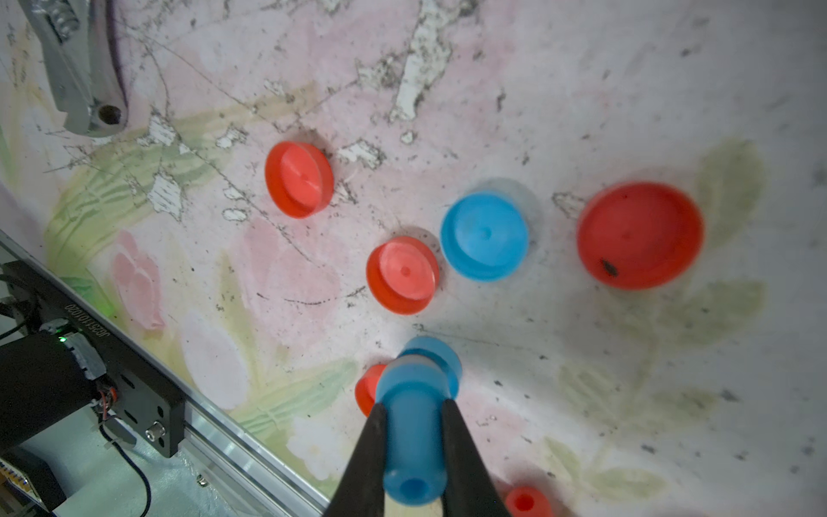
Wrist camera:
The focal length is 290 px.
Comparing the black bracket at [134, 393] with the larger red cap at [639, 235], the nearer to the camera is the larger red cap.
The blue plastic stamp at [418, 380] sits 0.092 m from the camera.
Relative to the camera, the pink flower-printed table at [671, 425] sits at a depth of 0.091 m.
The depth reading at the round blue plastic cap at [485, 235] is 0.093 m.
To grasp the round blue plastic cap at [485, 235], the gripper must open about 0.026 m.
